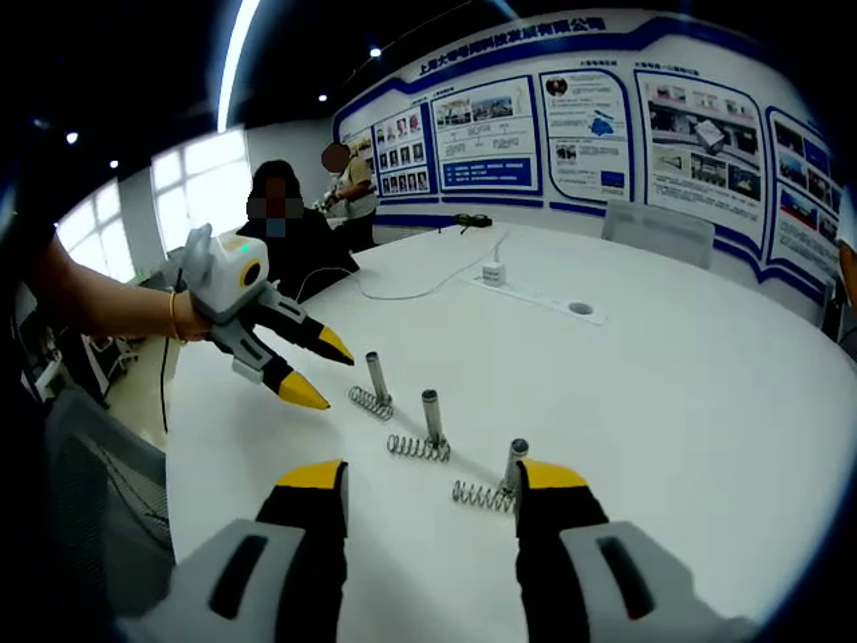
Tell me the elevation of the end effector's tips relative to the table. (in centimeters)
8cm
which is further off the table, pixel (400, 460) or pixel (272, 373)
Pixel (272, 373)
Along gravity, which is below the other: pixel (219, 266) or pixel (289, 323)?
Pixel (289, 323)
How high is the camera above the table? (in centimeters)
20cm
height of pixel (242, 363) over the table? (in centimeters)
9cm
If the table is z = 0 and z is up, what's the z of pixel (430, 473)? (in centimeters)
0cm
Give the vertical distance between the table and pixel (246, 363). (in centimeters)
8cm
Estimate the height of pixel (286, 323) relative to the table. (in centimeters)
9cm
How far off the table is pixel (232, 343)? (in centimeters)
10cm
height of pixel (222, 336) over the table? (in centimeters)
11cm
